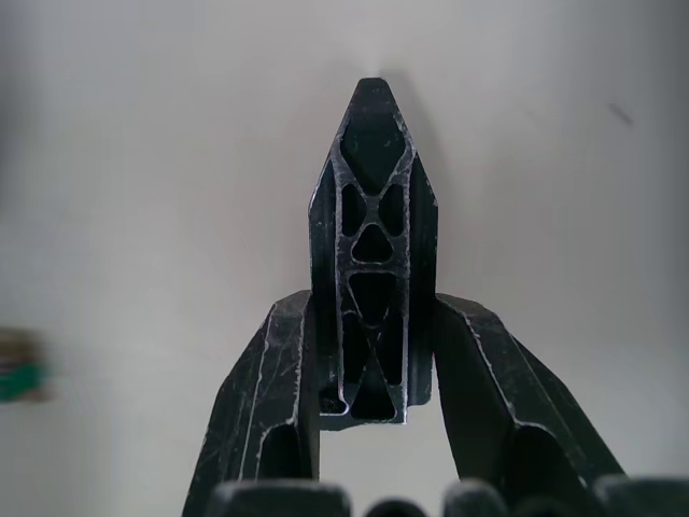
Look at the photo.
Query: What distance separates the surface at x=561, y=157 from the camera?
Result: About 9.4 centimetres.
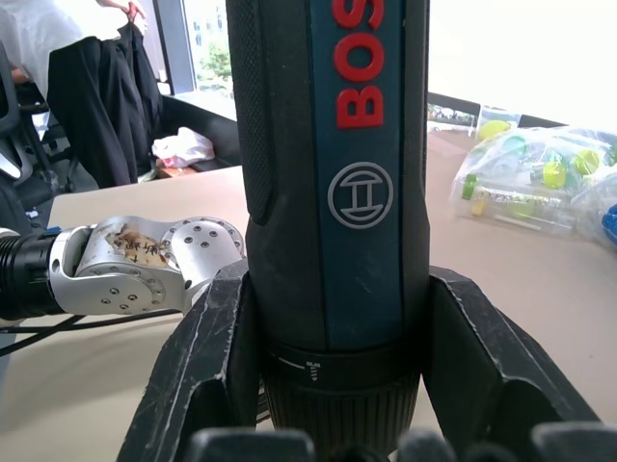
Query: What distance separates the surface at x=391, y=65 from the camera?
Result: About 6.1 centimetres.
